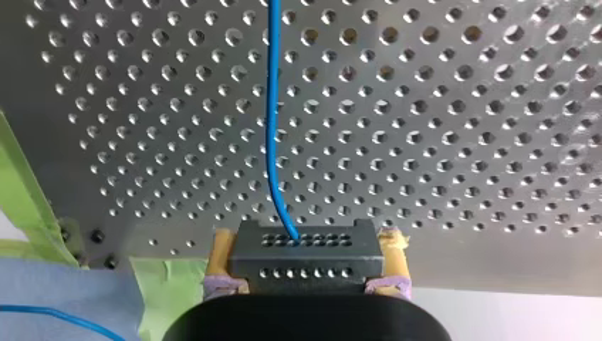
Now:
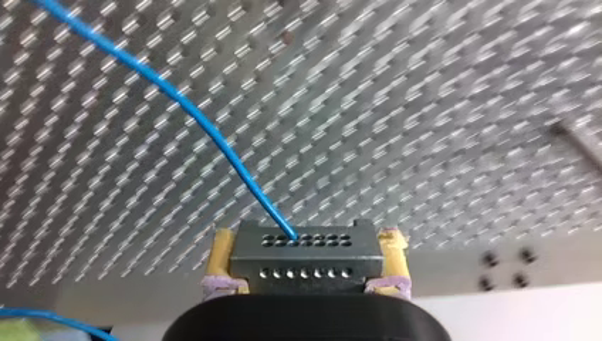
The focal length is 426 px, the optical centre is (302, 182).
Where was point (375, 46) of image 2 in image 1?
out of view
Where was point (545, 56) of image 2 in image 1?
out of view
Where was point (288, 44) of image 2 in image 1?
out of view
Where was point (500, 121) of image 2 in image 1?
out of view
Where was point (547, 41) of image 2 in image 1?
out of view
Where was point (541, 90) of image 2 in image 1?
out of view
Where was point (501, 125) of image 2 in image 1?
out of view
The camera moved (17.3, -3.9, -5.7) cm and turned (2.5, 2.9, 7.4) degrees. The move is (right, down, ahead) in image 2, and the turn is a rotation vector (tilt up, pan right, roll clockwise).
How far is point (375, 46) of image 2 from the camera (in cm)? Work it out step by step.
In image 1: out of view, so can't triangulate
Depth by eye ≈ 24.6 cm
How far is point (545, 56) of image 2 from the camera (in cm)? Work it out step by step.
In image 1: out of view, so can't triangulate
Depth by eye ≈ 25.1 cm
